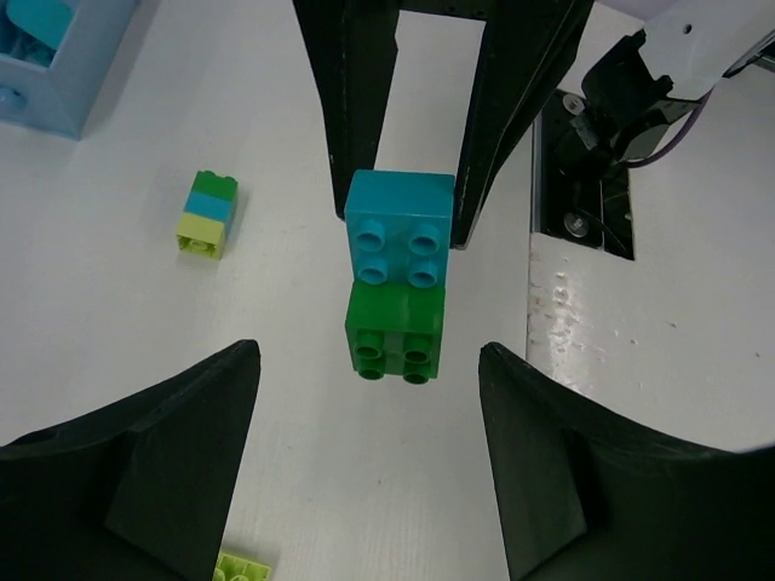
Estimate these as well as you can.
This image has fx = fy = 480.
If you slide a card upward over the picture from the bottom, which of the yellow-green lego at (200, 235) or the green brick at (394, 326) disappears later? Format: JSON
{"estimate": "the yellow-green lego"}
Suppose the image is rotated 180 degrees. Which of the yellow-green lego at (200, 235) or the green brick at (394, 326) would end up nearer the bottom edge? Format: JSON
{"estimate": "the yellow-green lego"}
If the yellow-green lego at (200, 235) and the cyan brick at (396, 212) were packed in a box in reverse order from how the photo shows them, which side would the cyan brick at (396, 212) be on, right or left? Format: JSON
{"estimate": "left"}
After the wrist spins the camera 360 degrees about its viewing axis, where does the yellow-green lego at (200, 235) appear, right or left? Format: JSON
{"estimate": "left"}
